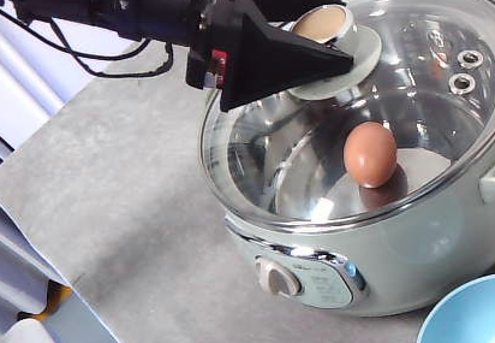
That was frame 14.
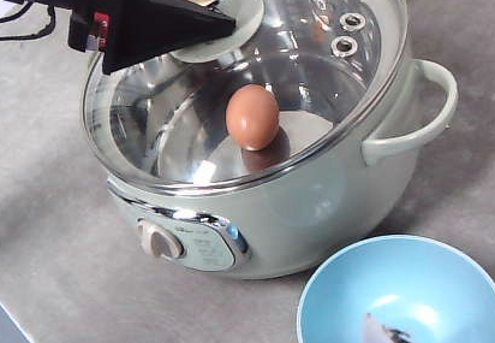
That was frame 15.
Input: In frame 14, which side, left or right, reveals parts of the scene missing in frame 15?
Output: left
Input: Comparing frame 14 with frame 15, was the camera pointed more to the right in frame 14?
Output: no
